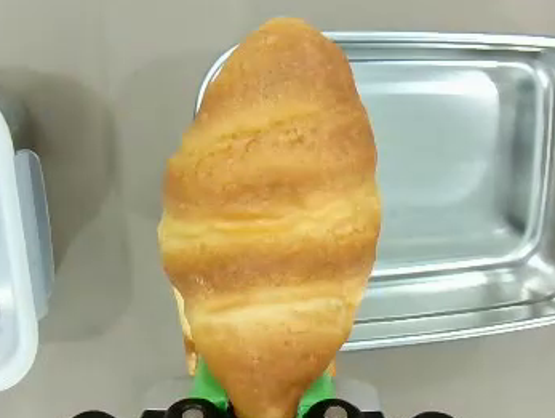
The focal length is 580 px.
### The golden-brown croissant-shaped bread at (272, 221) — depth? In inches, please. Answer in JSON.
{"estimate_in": 4.4}

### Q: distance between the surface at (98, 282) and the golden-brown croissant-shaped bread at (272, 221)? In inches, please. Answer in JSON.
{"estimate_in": 7.4}

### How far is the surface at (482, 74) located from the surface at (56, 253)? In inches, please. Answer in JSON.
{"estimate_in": 8.8}

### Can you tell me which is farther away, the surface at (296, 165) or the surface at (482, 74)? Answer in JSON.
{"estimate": "surface at (482, 74)"}

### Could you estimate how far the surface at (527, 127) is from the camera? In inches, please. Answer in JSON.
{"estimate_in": 10.7}

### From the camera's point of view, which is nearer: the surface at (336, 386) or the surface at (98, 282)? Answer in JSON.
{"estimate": "surface at (336, 386)"}

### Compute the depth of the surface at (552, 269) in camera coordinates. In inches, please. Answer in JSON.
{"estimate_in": 10.6}

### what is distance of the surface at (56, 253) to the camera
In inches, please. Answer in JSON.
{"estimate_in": 10.6}

